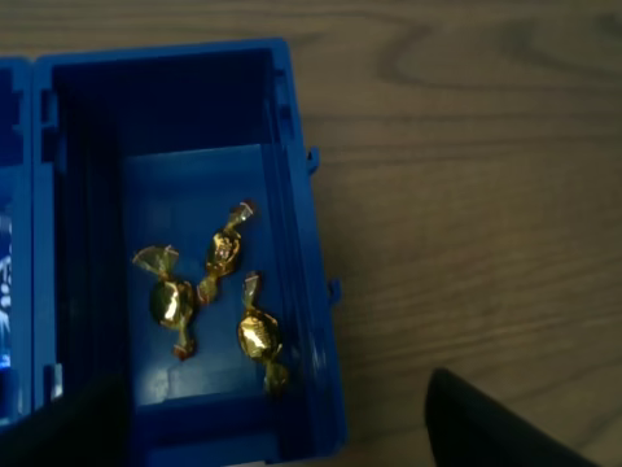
Prompt: the depth at the surface at (476, 323)?
A: 0.118 metres
B: 0.512 metres
C: 0.246 metres
Response: C

Prompt: the depth at the surface at (559, 335)?
A: 0.252 metres
B: 0.511 metres
C: 0.124 metres
Response: A

Prompt: the depth at the surface at (228, 125)?
A: 0.219 metres
B: 0.319 metres
C: 0.465 metres
D: 0.150 metres
Response: A

Prompt: the depth at the surface at (363, 197)?
A: 0.175 metres
B: 0.255 metres
Response: B

Prompt: the depth at the surface at (503, 88)?
A: 0.292 metres
B: 0.608 metres
Response: A

Prompt: the depth at the surface at (469, 350)?
A: 0.620 metres
B: 0.386 metres
C: 0.241 metres
D: 0.150 metres
Response: C

Prompt: Say the depth of the surface at (577, 180).
A: 0.530 metres
B: 0.150 metres
C: 0.997 metres
D: 0.282 metres
Response: D

